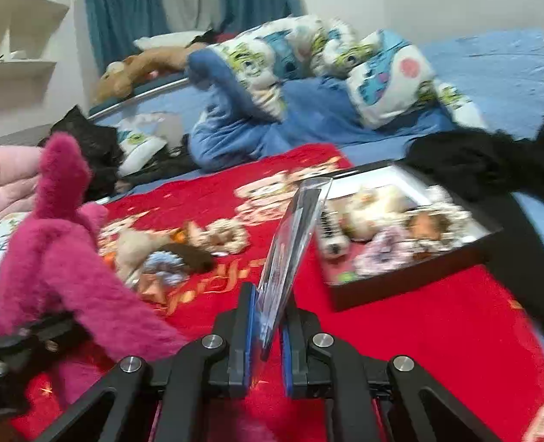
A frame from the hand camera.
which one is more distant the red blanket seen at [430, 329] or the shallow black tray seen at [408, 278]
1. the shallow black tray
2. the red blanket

1

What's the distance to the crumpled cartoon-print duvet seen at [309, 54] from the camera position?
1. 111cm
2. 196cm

1

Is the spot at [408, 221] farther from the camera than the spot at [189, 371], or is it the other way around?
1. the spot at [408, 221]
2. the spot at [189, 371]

1

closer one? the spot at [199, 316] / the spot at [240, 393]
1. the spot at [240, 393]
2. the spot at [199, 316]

1

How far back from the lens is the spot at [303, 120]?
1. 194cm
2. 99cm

2

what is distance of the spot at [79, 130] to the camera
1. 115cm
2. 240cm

1

